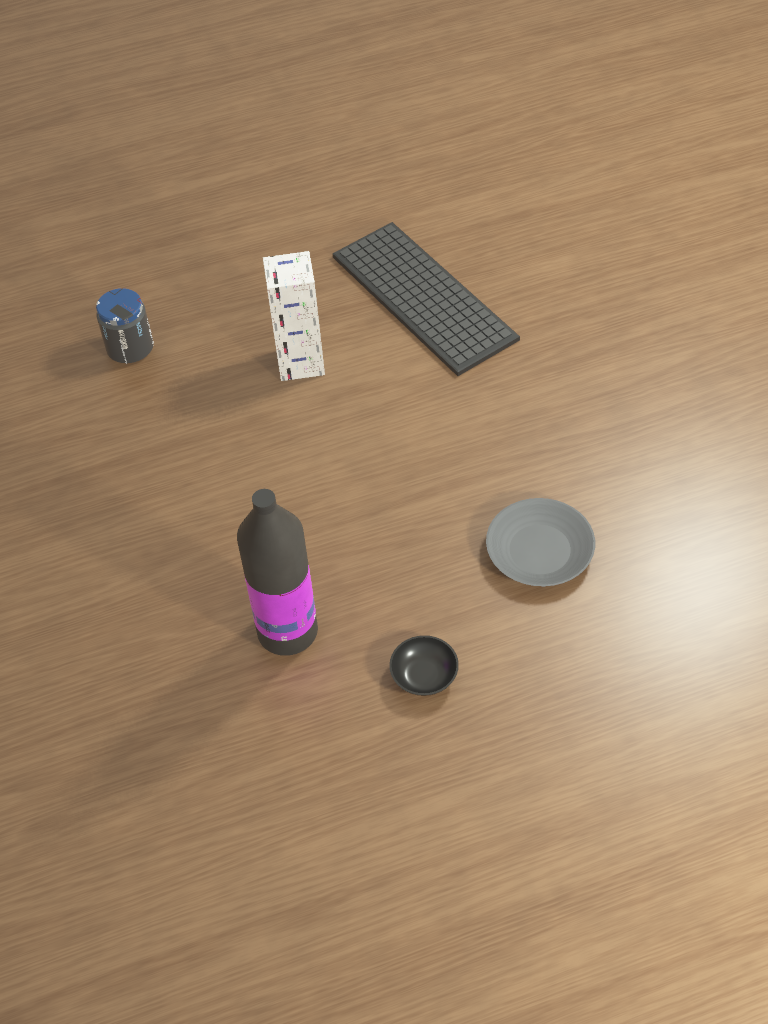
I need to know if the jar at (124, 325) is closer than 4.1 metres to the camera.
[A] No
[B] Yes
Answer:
B
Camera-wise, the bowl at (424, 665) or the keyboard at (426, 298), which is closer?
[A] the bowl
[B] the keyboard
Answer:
A
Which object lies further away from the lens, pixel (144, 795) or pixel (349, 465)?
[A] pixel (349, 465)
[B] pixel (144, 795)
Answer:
A
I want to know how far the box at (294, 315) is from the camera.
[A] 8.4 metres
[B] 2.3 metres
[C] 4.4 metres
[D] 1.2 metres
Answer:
B
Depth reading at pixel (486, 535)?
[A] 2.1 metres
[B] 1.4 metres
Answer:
A
